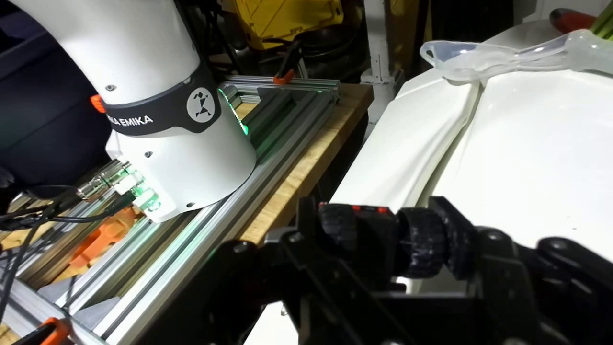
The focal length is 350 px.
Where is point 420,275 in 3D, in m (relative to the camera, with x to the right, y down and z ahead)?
(0.046, 0.041, 0.145)

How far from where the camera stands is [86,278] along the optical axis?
1.292 feet

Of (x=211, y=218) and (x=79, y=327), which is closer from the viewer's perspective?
(x=79, y=327)

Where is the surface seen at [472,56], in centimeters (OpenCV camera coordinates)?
(16.2, -11.7, 34.8)

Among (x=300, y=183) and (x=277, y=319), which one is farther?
(x=300, y=183)

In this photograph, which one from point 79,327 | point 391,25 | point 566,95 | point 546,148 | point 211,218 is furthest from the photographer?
point 391,25

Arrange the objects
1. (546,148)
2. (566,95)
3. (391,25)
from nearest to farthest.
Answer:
(546,148)
(566,95)
(391,25)

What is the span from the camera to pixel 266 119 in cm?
54.9

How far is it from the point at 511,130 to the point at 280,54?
5.289 feet

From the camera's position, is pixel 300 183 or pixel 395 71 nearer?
pixel 300 183

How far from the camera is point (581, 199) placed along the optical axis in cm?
20.5

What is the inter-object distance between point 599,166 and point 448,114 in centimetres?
13.4

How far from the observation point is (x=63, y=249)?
0.44 m

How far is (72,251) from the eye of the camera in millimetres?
435

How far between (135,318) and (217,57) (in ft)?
7.64

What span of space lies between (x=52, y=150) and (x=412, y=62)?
2.05 meters

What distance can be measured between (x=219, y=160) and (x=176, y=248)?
110 millimetres

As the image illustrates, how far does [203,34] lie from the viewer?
2508mm

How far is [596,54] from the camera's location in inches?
11.26

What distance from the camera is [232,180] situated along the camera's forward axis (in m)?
0.43

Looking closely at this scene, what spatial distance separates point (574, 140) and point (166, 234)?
0.41 metres

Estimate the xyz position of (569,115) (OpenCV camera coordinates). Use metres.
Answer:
(0.197, -0.045, 0.266)

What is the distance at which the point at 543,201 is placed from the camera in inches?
8.32
